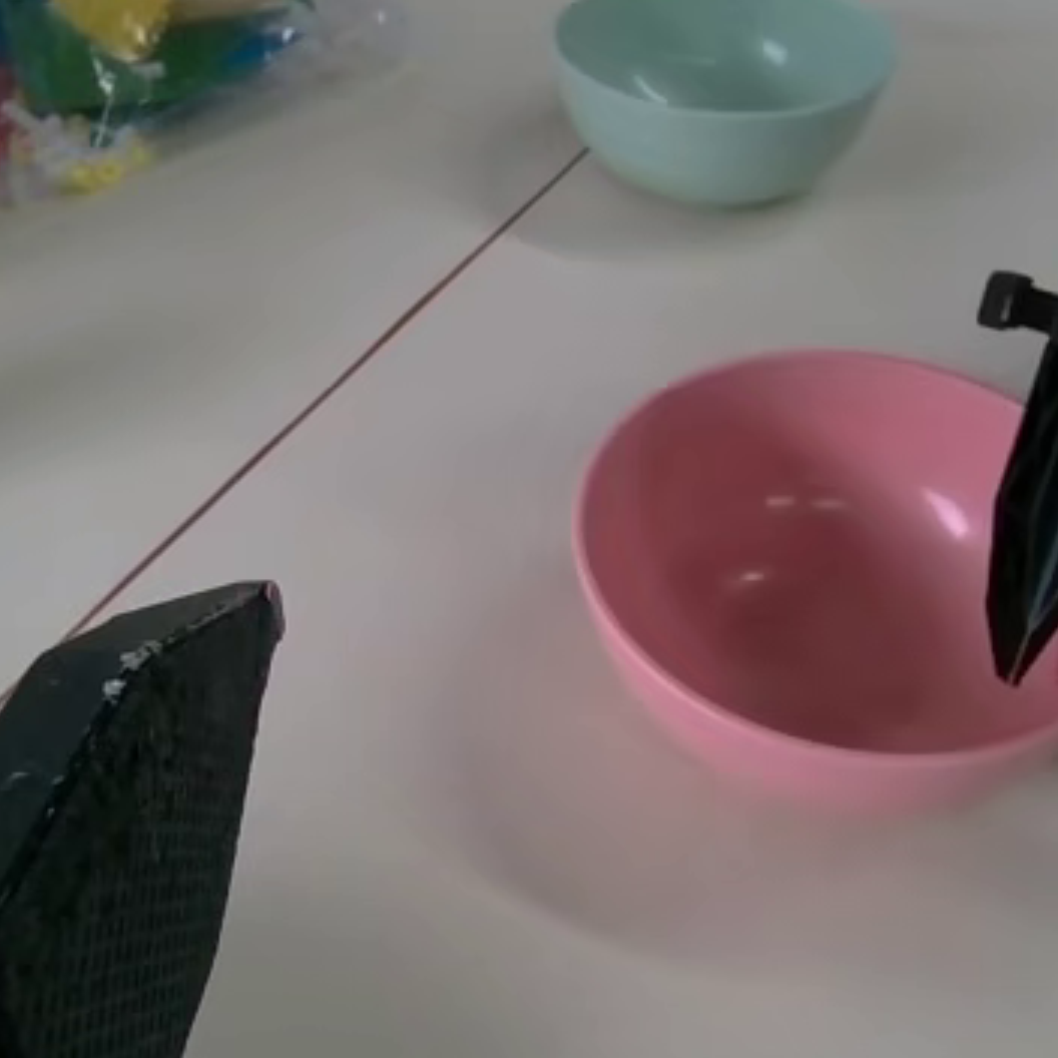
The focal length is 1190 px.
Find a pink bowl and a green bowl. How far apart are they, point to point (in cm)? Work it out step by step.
Pink bowl: pixel (788, 509), depth ~ 29.9 cm
Green bowl: pixel (722, 88), depth ~ 45.9 cm
Offset across the image ~ 16.7 cm
Depth offset = 45.9 - 29.9 = 16.0 cm
Straight-line distance = sqrt(offset across the image**2 + depth offset**2) = sqrt(16.7**2 + 16.0**2) = 23.1 cm
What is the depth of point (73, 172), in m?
0.423
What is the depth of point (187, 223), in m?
0.417
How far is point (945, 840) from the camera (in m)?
0.243
